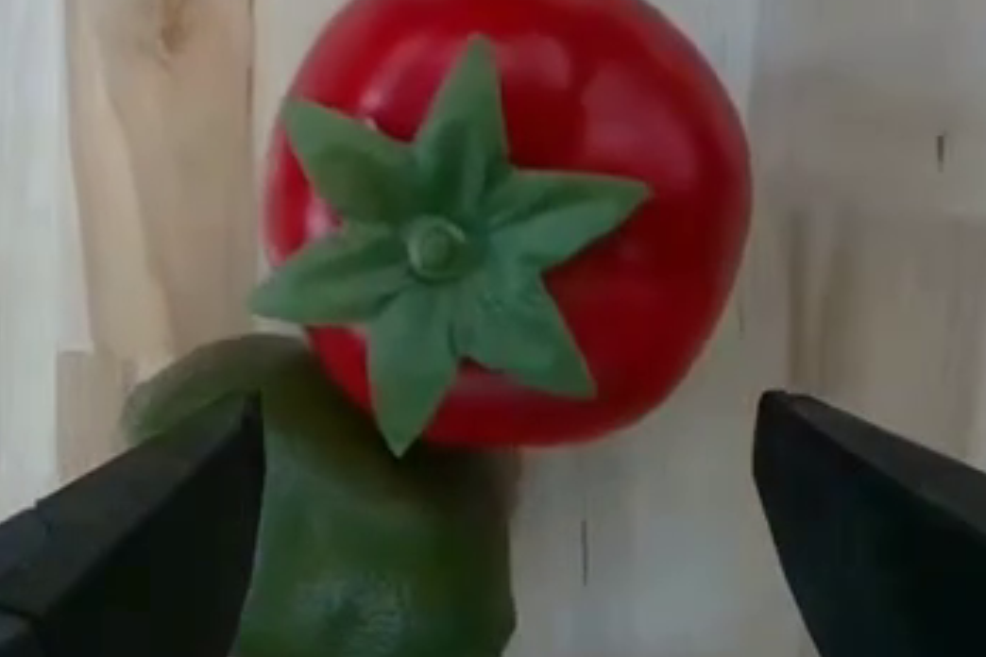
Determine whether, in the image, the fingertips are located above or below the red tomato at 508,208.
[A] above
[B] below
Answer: B
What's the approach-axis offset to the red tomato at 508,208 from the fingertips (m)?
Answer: 0.006 meters
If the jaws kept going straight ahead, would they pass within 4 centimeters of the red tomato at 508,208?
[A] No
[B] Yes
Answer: B
